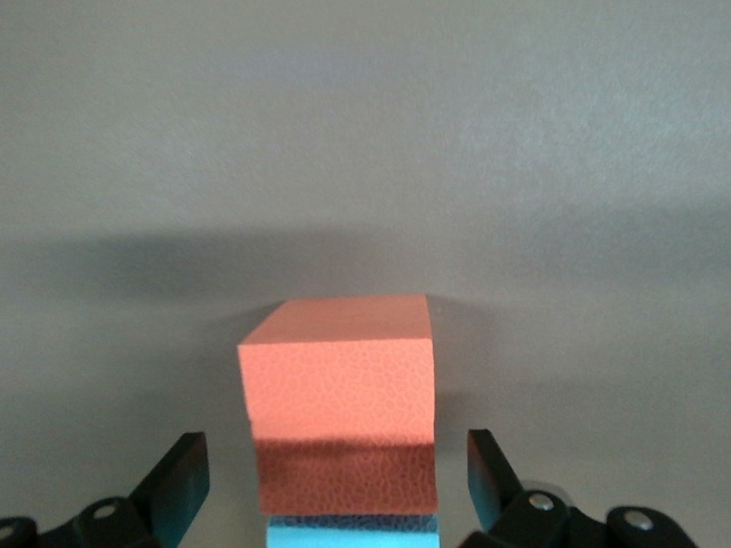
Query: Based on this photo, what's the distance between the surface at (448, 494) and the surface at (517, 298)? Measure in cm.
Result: 9.7cm.
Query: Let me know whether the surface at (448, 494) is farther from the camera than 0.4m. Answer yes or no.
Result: No.
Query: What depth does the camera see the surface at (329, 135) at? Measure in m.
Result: 0.182m.
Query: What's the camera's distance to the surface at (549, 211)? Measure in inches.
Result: 7.1in.
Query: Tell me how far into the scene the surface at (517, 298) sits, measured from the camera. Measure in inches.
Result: 7.4in.
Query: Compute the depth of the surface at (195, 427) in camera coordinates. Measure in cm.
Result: 20.7cm.
